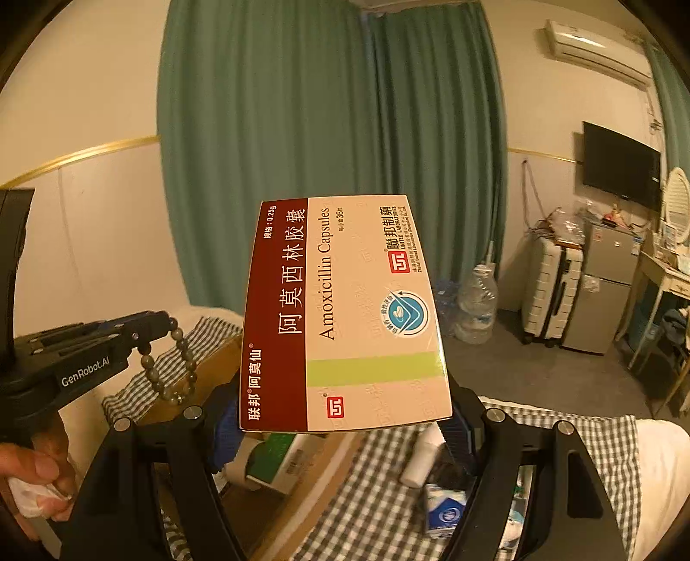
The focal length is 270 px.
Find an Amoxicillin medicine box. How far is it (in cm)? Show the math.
Location: (345, 314)
Edges: (244, 321), (434, 305)
Span in pixels = √((434 − 244)² + (321 − 305)²) = 191 px
Physical span ≈ 7.0 cm
Distance = focal length × physical span / span in pixels = 270 × 7.0 / 191 = 9.9 cm
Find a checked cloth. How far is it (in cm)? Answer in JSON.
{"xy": [370, 496], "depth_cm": 27.4}
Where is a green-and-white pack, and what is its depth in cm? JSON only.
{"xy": [276, 457], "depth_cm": 26.8}
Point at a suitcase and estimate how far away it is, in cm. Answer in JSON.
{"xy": [551, 294], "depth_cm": 115.2}
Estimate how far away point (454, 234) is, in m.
1.790
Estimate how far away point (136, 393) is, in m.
0.431
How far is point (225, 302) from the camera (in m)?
0.959
